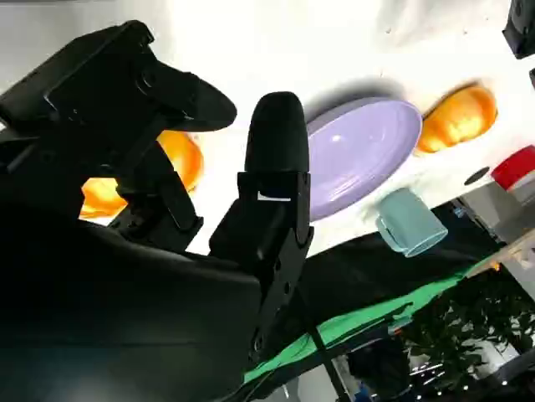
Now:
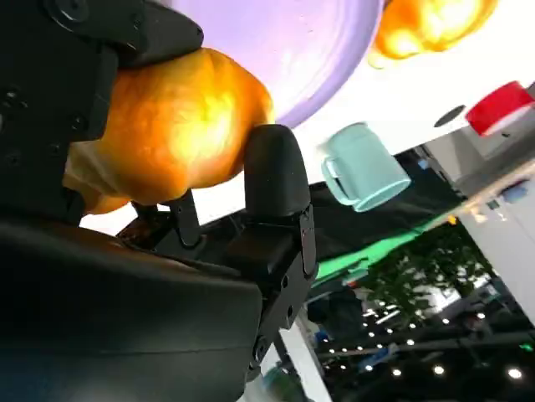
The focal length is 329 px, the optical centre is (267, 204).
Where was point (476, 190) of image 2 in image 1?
[516, 235]
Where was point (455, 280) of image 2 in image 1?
[508, 333]
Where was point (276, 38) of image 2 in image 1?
[354, 147]
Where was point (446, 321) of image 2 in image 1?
[505, 382]
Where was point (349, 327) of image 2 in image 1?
[394, 384]
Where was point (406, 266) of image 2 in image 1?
[452, 317]
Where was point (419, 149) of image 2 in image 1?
[455, 201]
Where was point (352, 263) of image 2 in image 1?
[397, 308]
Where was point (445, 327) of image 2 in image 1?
[505, 389]
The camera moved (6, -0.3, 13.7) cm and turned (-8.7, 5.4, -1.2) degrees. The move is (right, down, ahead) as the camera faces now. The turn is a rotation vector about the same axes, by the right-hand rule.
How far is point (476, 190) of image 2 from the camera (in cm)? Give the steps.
Match in image 1: (516, 235)
Lens distortion: small
Without the rotation = (516, 235) rotated by (8.7, -5.4, 1.2) degrees = (469, 189)
Shift in x = 469 - 476 = -7 px, too small to triangulate
Depth by eye ≈ 190.6 cm
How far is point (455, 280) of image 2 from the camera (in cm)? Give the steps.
Match in image 1: (508, 333)
Lens distortion: small
Without the rotation = (508, 333) rotated by (8.7, -5.4, 1.2) degrees = (452, 277)
Shift in x = 452 - 455 = -3 px, too small to triangulate
Depth by eye ≈ 394.5 cm
